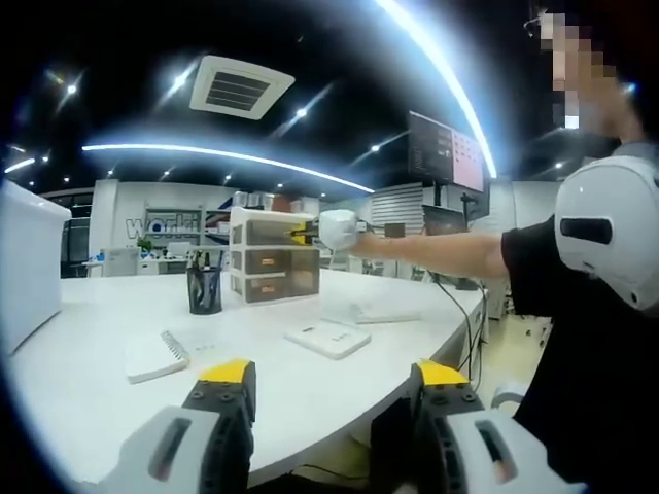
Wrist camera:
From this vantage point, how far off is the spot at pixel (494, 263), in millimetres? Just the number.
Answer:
317
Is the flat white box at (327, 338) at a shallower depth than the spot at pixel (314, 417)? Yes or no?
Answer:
no
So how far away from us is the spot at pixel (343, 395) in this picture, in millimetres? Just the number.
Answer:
185
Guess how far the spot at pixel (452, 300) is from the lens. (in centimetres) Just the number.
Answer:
58.1
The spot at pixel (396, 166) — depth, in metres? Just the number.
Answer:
4.211
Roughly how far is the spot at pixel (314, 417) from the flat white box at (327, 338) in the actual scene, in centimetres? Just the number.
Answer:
15.4
